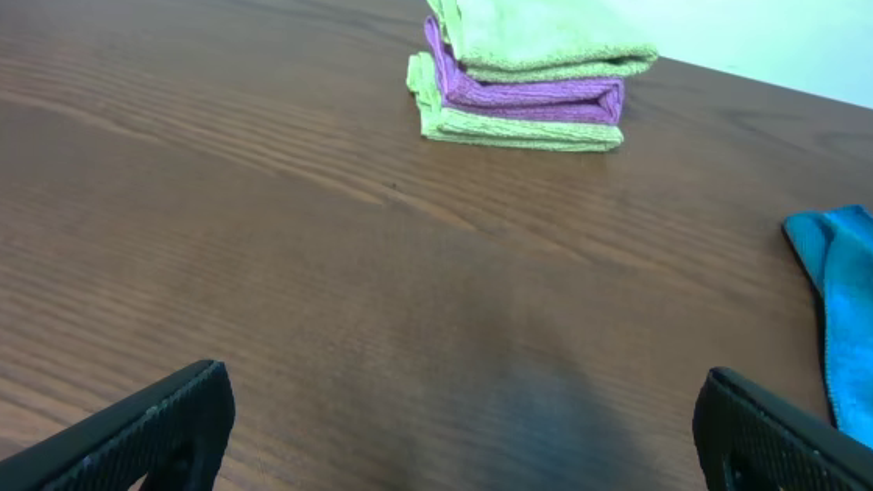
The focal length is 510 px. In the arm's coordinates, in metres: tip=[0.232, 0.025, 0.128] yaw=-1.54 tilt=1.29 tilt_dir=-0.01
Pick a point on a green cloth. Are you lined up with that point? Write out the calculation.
Green cloth: at (530, 31)
Spot straight below the gripper: below the picture
Gap right in the picture ≈ 0.055 m
Gap up in the picture ≈ 0.295 m
Picture right, in the arm's axes = (cos(yaw), sin(yaw)) = (cos(-1.54), sin(-1.54)) = (0.031, -1.000)
Picture up, in the arm's axes = (-sin(yaw), cos(yaw)) = (1.000, 0.031)
Move = gap right · picture right + gap up · picture up = 0.055 · (0.031, -1.000) + 0.295 · (1.000, 0.031) = (0.297, -0.046) m
New position = tip + move = (0.232, 0.025) + (0.297, -0.046) = (0.529, -0.021) m
Length of the move = √(0.297² + (-0.046)²) = 0.301 m
Lined up (within 0.02 m)? 0.301 ≥ 0.02, so no
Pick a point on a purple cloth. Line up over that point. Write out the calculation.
Purple cloth: at (583, 100)
Spot straight below the gripper: below the picture
Gap right in the picture ≈ 0.106 m
Gap up in the picture ≈ 0.289 m
Picture right, in the arm's axes = (cos(yaw), sin(yaw)) = (cos(-1.54), sin(-1.54)) = (0.031, -1.000)
Picture up, in the arm's axes = (-sin(yaw), cos(yaw)) = (1.000, 0.031)
Move = gap right · picture right + gap up · picture up = 0.106 · (0.031, -1.000) + 0.289 · (1.000, 0.031) = (0.292, -0.097) m
New position = tip + move = (0.232, 0.025) + (0.292, -0.097) = (0.524, -0.072) m
Length of the move = √(0.292² + (-0.097)²) = 0.308 m
Lined up already (within 0.02 m)? 0.308 ≥ 0.02, so no
